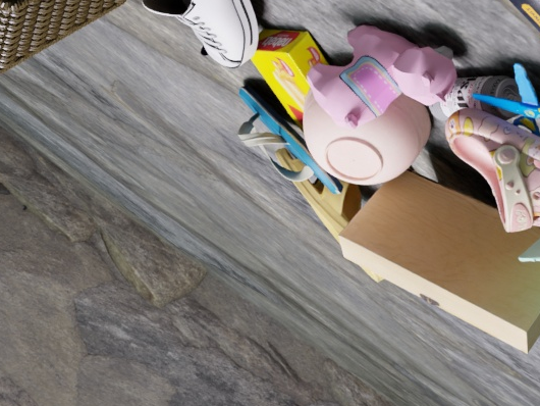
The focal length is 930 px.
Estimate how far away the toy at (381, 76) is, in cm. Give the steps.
Opposite edges: (313, 97), (448, 55)
True size across the view ≈ 14.3 cm
Apparent size = sqrt((448 - 313)^2 + (97 - 55)^2) = 141 px
Depth = focal length * true size / apparent size = 930 * 14.3 / 141 = 94.3 cm
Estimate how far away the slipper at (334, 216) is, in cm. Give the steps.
Opposite edges: (284, 150), (382, 281)
True size across the view ≈ 24.6 cm
Apparent size = sqrt((382 - 284)^2 + (281 - 150)^2) = 164 px
Depth = focal length * true size / apparent size = 930 * 24.6 / 164 = 139.5 cm
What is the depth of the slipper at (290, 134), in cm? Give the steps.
Opposite edges: (238, 93), (342, 189)
True size across the view ≈ 18.8 cm
Apparent size = sqrt((342 - 238)^2 + (189 - 93)^2) = 142 px
Depth = focal length * true size / apparent size = 930 * 18.8 / 142 = 123.1 cm
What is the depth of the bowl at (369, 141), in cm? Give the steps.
Opposite edges: (303, 137), (429, 137)
True size across the view ≈ 14.5 cm
Apparent size = 429 - 303 = 126 px
Depth = focal length * true size / apparent size = 930 * 14.5 / 126 = 107.0 cm
